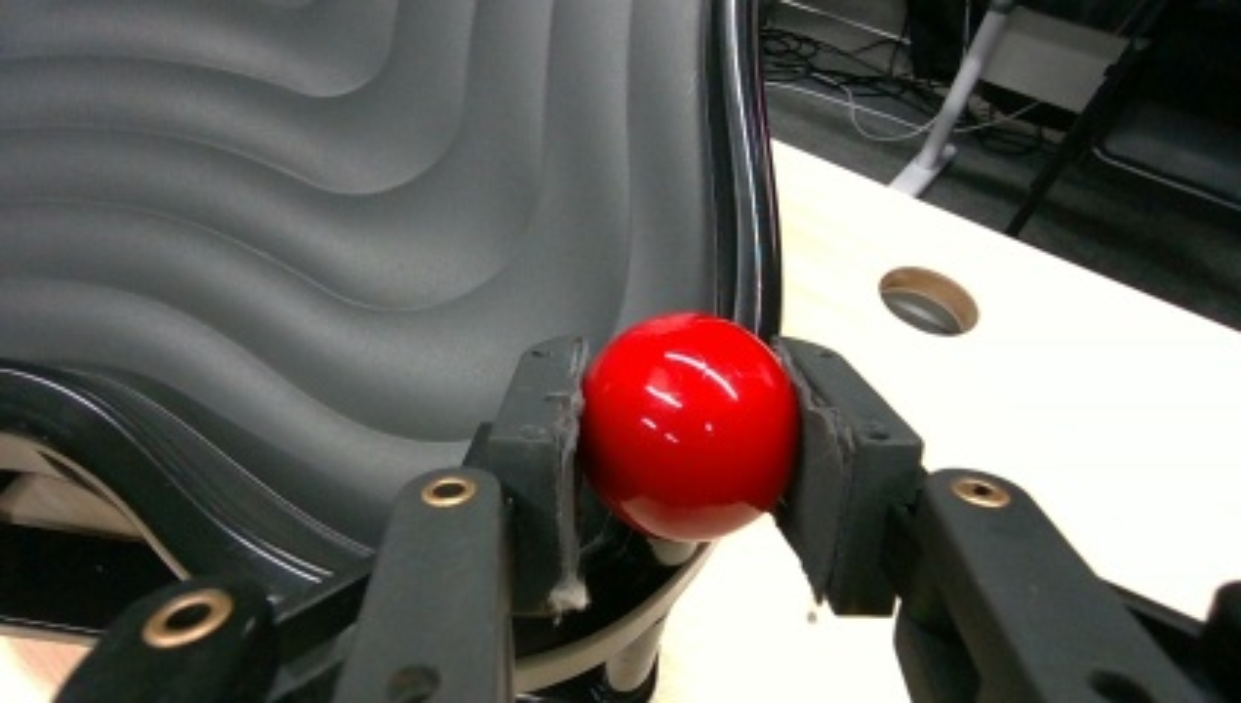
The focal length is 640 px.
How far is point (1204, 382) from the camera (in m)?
0.29
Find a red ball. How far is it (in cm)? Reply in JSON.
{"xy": [692, 399], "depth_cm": 8.5}
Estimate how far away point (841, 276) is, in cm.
32.8
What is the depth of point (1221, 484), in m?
0.26
